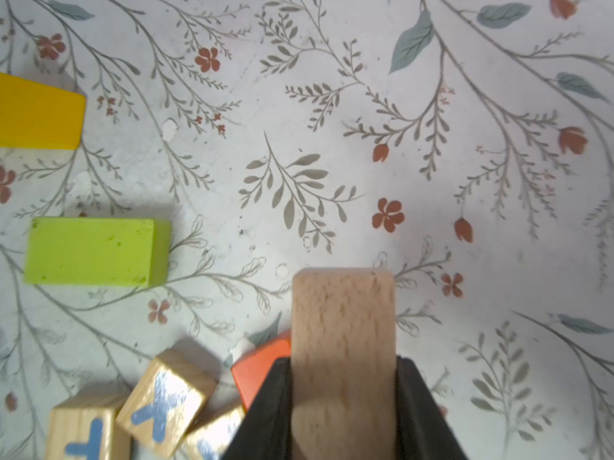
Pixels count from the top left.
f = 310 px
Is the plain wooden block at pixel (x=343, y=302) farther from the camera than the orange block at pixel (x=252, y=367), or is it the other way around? Farther: the orange block
